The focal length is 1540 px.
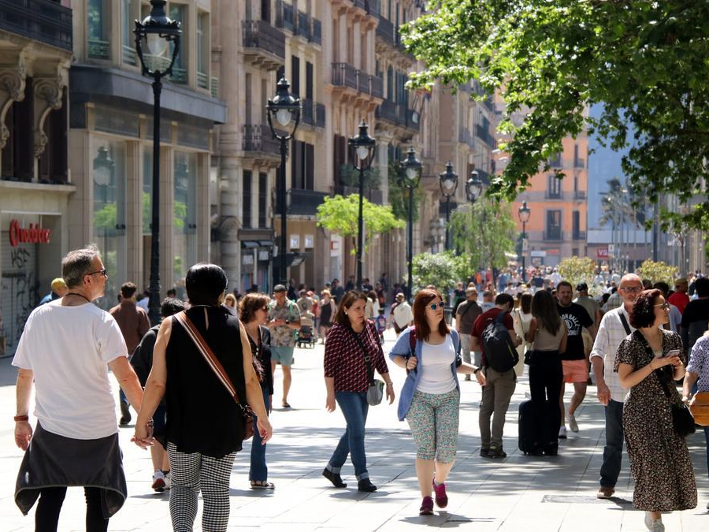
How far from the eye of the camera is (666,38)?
18.4 m

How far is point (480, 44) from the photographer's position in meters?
24.6

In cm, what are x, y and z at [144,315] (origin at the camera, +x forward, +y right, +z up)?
(1669, -228, -54)

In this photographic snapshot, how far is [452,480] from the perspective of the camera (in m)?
13.2

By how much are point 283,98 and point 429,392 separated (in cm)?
1940

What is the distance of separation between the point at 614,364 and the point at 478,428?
26.4 ft

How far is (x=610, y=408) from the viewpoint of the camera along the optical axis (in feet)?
38.5

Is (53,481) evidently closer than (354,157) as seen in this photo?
Yes

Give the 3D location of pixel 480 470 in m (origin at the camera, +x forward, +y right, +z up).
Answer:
(13.99, 1.15, -1.86)

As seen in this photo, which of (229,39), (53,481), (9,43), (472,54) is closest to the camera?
(53,481)

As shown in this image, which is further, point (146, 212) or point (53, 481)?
point (146, 212)

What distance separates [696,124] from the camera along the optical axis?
89.5 ft

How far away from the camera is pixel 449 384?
11320mm

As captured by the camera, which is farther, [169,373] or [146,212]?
[146,212]

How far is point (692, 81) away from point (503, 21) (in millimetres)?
4764

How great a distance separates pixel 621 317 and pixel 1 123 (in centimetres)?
2078

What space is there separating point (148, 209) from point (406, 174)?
7.88 metres

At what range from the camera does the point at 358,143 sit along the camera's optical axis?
37.4 meters

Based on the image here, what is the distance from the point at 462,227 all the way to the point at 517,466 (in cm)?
6297

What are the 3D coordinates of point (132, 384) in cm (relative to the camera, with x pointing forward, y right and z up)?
(785, -113, -60)

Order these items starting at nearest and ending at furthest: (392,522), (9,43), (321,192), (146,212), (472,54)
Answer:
(392,522) → (472,54) → (9,43) → (146,212) → (321,192)

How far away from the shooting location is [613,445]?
11.8 meters

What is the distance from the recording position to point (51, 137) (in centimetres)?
3284
